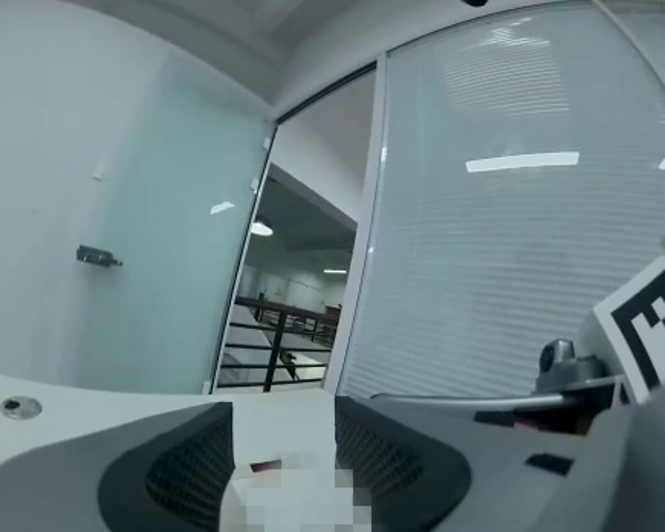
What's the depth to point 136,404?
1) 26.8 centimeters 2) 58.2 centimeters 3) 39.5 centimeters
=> 1) 26.8 centimeters
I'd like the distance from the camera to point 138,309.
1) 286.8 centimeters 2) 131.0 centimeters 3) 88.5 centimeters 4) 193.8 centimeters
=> 3) 88.5 centimeters
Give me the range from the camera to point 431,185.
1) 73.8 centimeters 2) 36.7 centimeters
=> 1) 73.8 centimeters
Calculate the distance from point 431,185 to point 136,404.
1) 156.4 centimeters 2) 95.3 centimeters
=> 2) 95.3 centimeters
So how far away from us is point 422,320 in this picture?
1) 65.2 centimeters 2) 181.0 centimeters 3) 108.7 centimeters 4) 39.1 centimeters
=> 1) 65.2 centimeters
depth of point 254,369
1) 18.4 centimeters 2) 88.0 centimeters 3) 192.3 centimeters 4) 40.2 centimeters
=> 3) 192.3 centimeters
